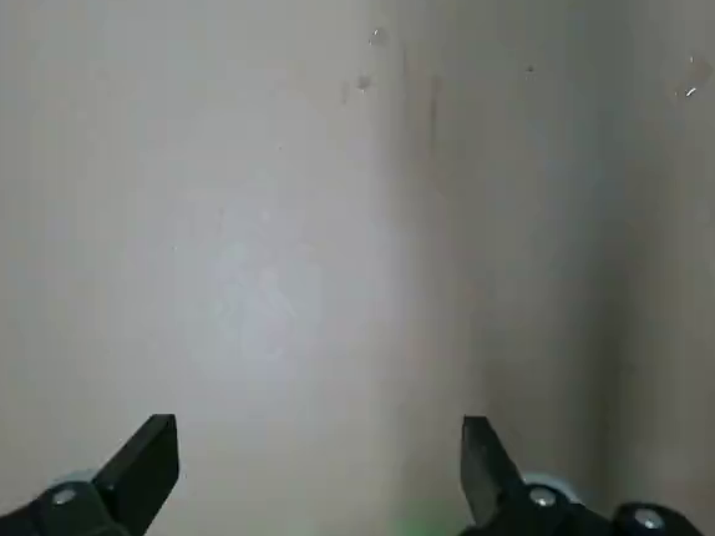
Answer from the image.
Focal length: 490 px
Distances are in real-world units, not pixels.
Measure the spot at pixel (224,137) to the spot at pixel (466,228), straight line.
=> About 29.8 centimetres.
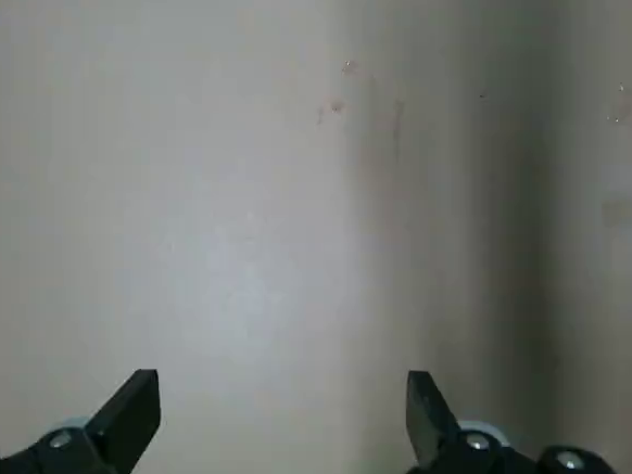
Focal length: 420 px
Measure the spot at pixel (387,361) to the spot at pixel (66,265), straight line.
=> About 46.9 centimetres.
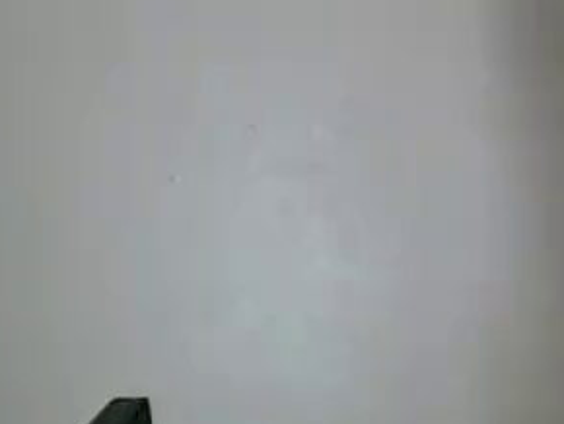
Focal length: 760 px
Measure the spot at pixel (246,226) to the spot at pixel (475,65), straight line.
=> About 21.4 centimetres.
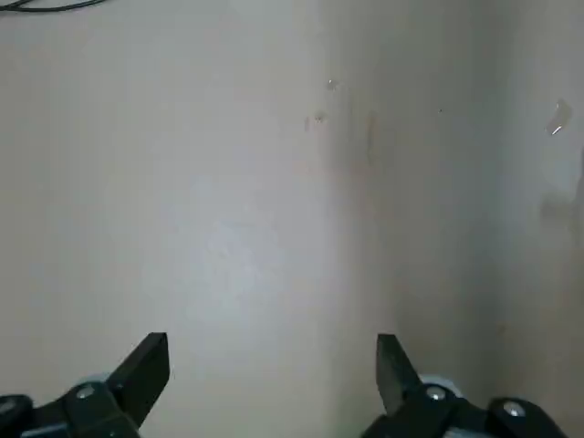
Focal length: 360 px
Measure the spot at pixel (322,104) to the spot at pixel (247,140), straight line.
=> About 12.8 centimetres.
